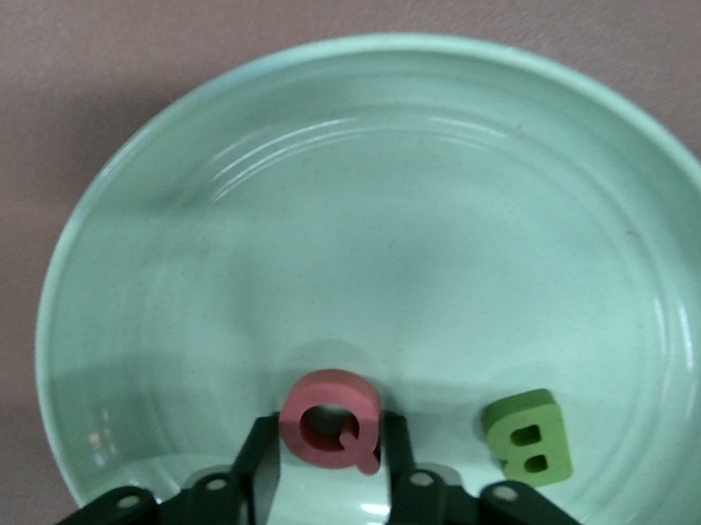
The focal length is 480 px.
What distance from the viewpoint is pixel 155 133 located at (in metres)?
0.112

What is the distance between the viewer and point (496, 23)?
0.121m

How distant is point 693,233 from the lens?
0.397 feet

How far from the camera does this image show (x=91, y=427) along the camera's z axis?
0.474 ft

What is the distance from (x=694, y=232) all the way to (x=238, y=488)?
13.2cm

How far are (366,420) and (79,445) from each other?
0.285 feet

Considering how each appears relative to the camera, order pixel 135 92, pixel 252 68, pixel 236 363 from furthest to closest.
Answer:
pixel 236 363, pixel 135 92, pixel 252 68

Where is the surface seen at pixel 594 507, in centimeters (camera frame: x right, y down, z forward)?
(8.2, 8.2, 15.5)

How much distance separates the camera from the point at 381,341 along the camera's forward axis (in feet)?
0.483

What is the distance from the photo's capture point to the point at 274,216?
0.138m

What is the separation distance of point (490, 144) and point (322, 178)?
47mm

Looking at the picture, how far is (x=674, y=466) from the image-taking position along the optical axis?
0.473 ft

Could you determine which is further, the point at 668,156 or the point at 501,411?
the point at 501,411

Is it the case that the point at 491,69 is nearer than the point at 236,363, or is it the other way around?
the point at 491,69

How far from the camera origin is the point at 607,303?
13.8 cm

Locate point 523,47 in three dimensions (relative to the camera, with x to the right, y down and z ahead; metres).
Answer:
(0.045, -0.056, 0.123)

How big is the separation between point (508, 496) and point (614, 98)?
0.094 m

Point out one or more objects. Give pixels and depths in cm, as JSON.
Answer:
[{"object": "mint green plate", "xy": [457, 157], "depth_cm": 12.9}]
